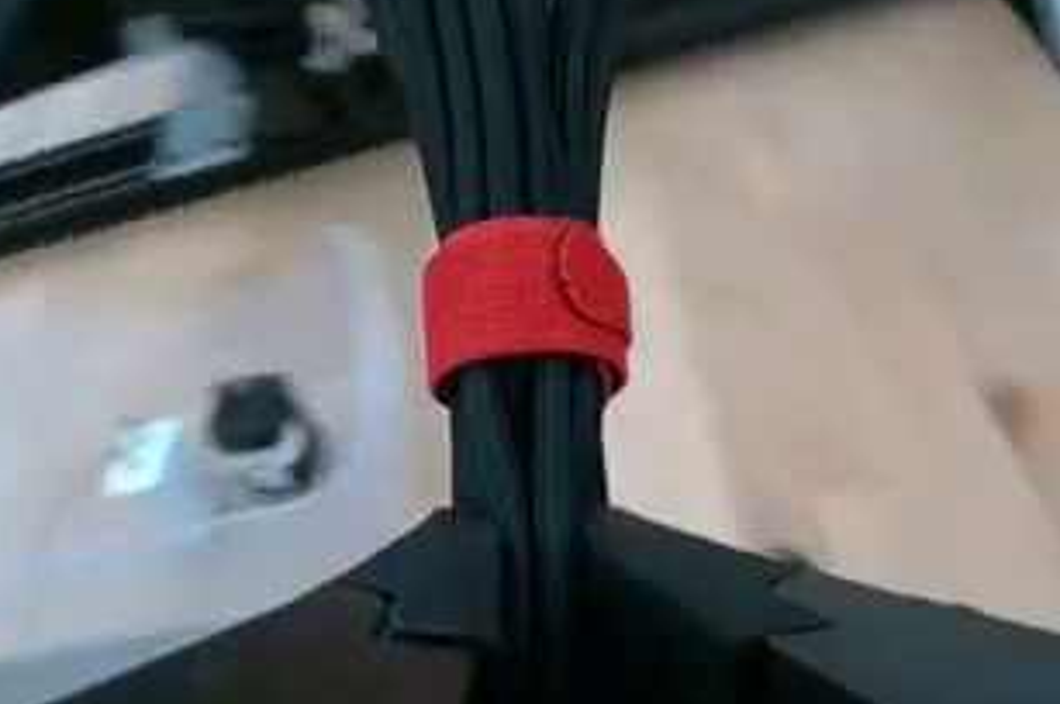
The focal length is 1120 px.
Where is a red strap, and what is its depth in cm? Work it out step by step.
Position in the image: (523, 281)
Opposite edges: (426, 310), (627, 302)
Size in pixels = sqrt((627 - 426)^2 + (310 - 302)^2) = 201 px
True size ≈ 1.9 cm
Depth = focal length * true size / size in pixels = 1120 * 1.9 / 201 = 10.6 cm
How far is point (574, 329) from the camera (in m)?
0.105
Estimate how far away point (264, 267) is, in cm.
59.5
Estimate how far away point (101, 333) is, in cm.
60.5
